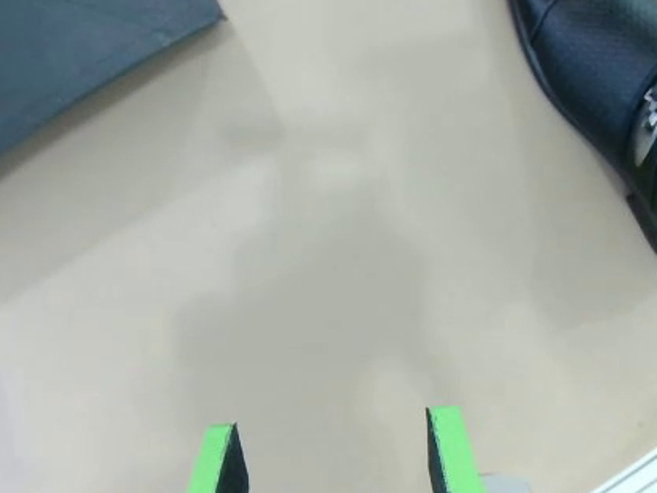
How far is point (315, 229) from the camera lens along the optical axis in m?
0.341

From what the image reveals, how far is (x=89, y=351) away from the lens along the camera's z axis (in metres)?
0.338

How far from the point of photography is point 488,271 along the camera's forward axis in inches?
13.79

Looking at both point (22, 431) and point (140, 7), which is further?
point (22, 431)

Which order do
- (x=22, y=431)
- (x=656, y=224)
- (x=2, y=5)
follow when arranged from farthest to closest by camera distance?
(x=22, y=431)
(x=656, y=224)
(x=2, y=5)

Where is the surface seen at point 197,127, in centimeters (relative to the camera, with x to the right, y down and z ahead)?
(-7.7, -7.1, 33.0)

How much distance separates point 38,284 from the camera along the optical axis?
332 millimetres

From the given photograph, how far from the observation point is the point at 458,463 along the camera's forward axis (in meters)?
0.114

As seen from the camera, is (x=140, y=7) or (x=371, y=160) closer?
(x=140, y=7)

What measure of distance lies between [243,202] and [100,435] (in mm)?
179

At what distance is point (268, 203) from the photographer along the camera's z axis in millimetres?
338

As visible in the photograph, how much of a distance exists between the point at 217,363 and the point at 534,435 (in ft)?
0.717

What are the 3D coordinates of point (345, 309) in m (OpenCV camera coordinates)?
(0.011, 0.038, 0.346)

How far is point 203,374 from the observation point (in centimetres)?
34.4

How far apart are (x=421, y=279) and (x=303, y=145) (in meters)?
0.108

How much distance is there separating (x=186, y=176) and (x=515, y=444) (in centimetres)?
27.7

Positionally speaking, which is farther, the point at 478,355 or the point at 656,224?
the point at 478,355

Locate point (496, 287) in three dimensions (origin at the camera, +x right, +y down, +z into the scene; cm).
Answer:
(10.6, 2.5, 35.2)

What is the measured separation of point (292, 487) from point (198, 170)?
8.31 inches

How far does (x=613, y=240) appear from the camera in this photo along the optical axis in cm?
35.4

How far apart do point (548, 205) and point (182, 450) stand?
0.284 metres

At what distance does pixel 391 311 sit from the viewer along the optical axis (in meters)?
0.348

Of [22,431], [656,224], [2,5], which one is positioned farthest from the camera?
[22,431]
